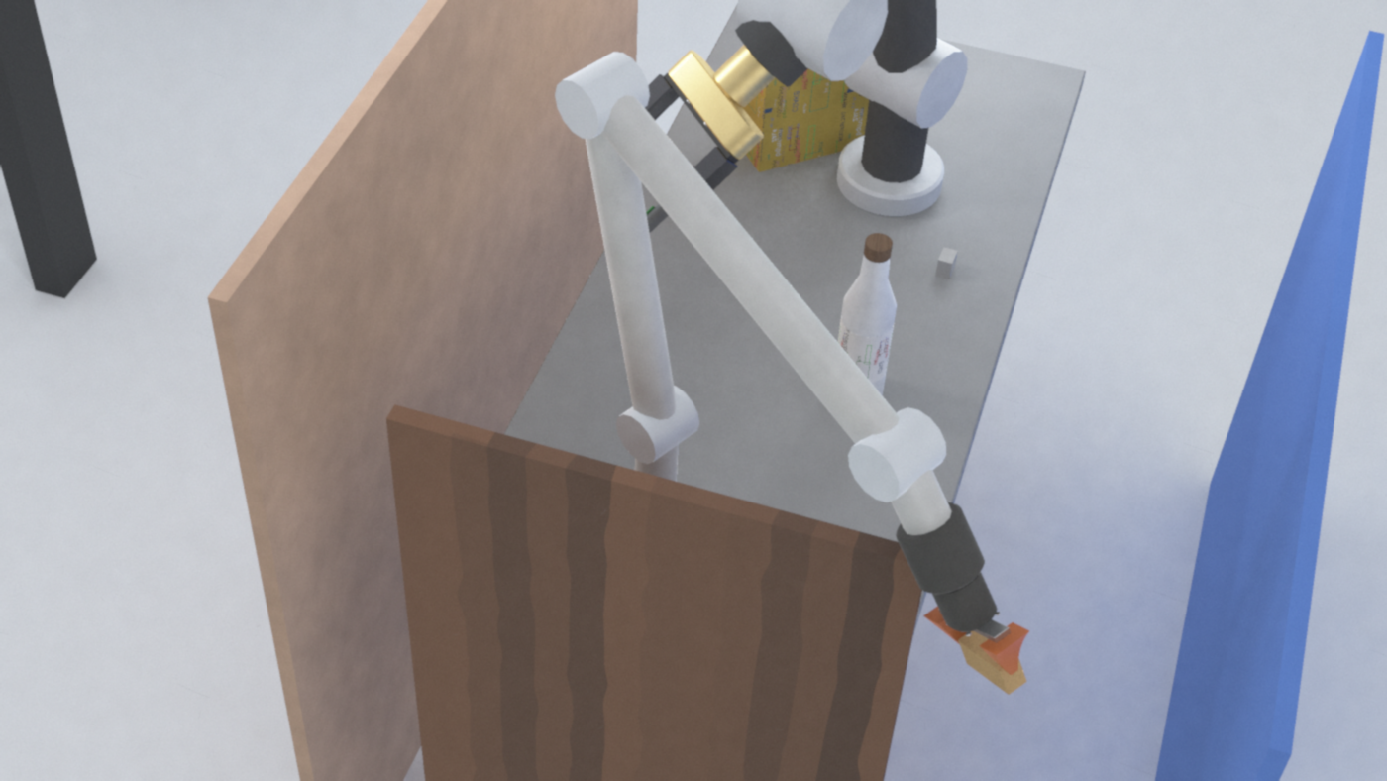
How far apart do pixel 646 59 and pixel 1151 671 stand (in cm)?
169.6

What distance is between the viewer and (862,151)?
2504mm

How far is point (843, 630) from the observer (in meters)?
1.85

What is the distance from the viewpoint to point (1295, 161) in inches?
150.40

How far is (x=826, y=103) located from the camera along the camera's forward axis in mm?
2512

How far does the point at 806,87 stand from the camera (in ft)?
8.13

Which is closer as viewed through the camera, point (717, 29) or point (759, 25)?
point (759, 25)

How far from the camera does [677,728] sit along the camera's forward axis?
205.5cm

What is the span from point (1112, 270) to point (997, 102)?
984 mm

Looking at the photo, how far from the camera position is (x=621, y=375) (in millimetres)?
2280

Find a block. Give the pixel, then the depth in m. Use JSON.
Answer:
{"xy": [946, 263], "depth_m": 2.402}

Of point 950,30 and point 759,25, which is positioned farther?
point 950,30

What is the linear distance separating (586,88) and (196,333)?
1819 mm

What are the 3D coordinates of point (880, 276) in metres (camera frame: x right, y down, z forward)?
(0.205, -0.126, 2.130)

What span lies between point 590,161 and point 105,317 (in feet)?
6.05

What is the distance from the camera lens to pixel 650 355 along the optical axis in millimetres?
1910

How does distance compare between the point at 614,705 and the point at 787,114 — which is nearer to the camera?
the point at 614,705

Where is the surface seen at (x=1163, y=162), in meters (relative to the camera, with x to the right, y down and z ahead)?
(0.921, -0.448, 3.801)
